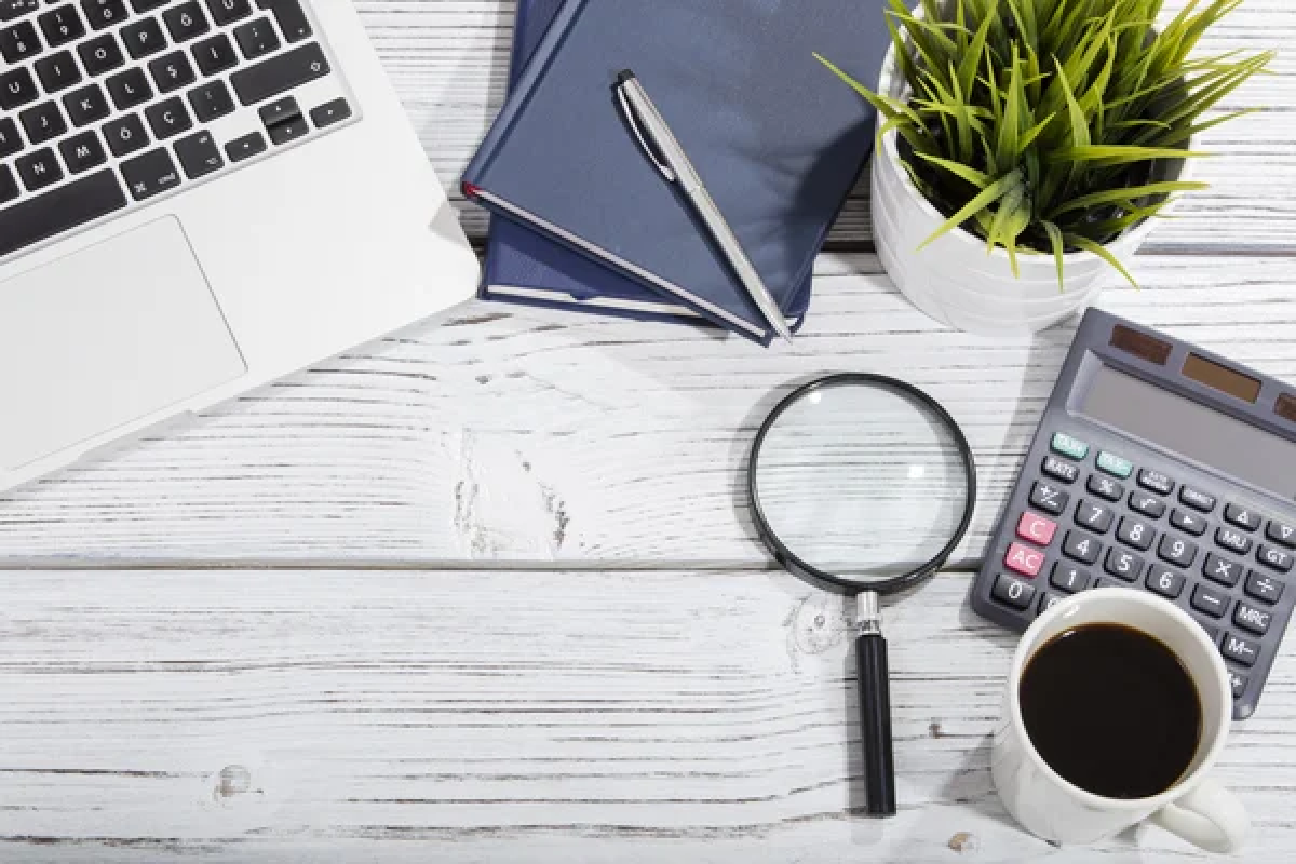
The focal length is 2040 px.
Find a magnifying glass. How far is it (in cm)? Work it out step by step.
Position in the image: (865, 517)
Opposite edges: (852, 374), (886, 815)
Span in the image = √((886 − 852)² + (815 − 374)²) = 442 px
Real span ≈ 19.4 cm
Distance from the camera = focal length × real span / span in the image = 2040 × 19.4 / 442 = 89.5 cm
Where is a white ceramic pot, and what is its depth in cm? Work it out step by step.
Position in the image: (968, 262)
Opposite edges: (873, 210), (1094, 301)
Span in the image = √((1094 − 873)² + (301 − 210)²) = 239 px
Real span ≈ 10.0 cm
Distance from the camera = focal length × real span / span in the image = 2040 × 10.0 / 239 = 85.4 cm
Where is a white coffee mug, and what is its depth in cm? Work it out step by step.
Position in the image: (1107, 813)
Opposite edges: (1111, 588), (1128, 826)
Span in the image = √((1128 − 1111)² + (826 − 588)²) = 239 px
Real span ≈ 9.3 cm
Distance from the camera = focal length × real span / span in the image = 2040 × 9.3 / 239 = 79.4 cm
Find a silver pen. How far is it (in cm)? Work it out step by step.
Position in the image: (694, 191)
Opposite edges: (618, 76), (791, 340)
Span in the image = √((791 − 618)² + (340 − 76)²) = 316 px
Real span ≈ 13.5 cm
Distance from the camera = focal length × real span / span in the image = 2040 × 13.5 / 316 = 87.2 cm
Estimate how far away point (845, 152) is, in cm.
88.7
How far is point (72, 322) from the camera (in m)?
0.883
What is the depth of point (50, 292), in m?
0.883
